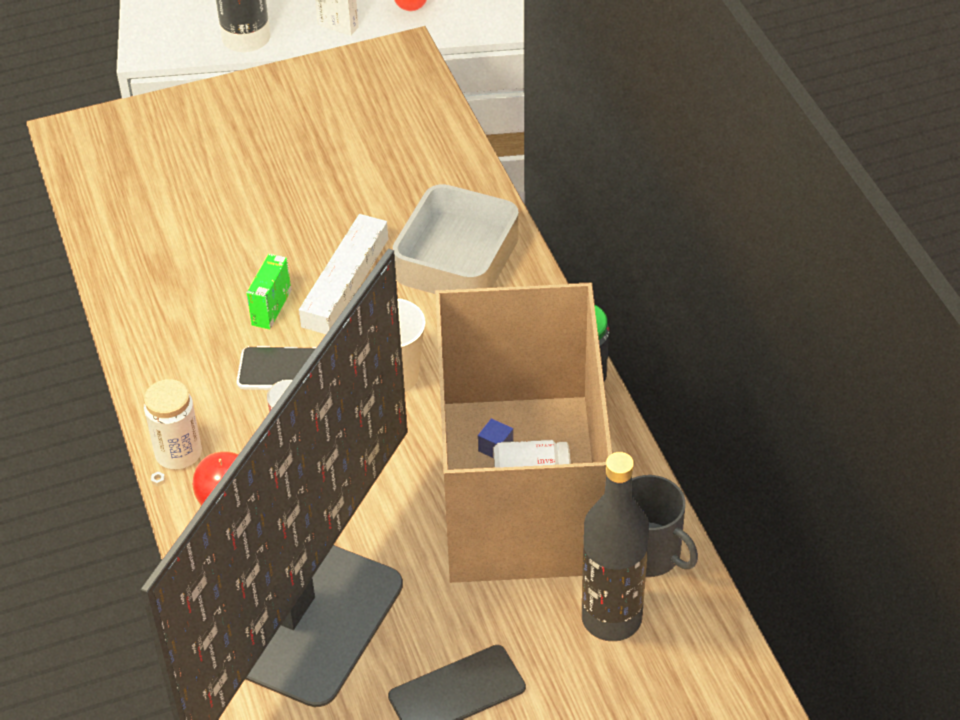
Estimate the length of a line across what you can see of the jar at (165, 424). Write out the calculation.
Real size ≈ 6.0 cm
Edge pixels: (149, 428), (195, 419)
Size in the image = √((195 - 149)² + (428 - 419)²) = 47 px
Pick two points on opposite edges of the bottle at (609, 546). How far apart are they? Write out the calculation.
Real size ≈ 7.5 cm
Edge pixels: (583, 545), (647, 548)
Size in the image = √((647 - 583)² + (548 - 545)²) = 64 px
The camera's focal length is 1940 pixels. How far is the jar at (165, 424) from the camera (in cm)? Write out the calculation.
Distance from the camera = focal length · real size / size in the image = 1940 · 6.0 / 47 = 247.7 cm
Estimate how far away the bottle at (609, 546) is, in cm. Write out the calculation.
Distance from the camera = focal length · real size / size in the image = 1940 · 7.5 / 64 = 227.3 cm
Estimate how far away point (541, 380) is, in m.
2.61
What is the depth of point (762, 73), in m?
2.36
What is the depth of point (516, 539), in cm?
238.0
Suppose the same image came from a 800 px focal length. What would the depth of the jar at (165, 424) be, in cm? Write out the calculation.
Distance from the camera = focal length · real size / size in the image = 800 · 6.0 / 47 = 102.1 cm
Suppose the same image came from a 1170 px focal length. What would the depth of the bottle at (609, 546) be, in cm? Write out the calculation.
Distance from the camera = focal length · real size / size in the image = 1170 · 7.5 / 64 = 137.1 cm
